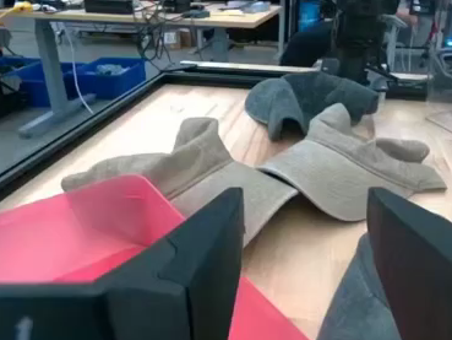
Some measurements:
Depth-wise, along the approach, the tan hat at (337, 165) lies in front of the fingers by 283 mm.
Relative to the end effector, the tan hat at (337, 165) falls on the right.
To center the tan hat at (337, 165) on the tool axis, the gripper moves 57 mm to the right and 111 mm down.
